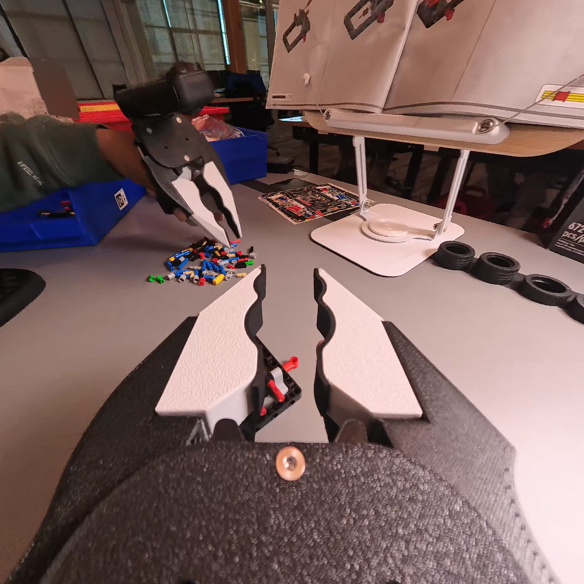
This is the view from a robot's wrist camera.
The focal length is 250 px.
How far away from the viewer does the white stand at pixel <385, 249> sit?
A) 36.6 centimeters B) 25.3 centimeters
A)
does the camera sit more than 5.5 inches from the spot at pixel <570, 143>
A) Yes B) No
A)
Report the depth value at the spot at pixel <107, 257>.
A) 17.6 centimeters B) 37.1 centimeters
B)
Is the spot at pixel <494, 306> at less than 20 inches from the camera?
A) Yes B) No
A)
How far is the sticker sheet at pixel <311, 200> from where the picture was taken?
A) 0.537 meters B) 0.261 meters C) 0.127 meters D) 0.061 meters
A)
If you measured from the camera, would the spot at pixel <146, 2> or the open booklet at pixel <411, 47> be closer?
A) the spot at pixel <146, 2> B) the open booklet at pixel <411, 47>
B)
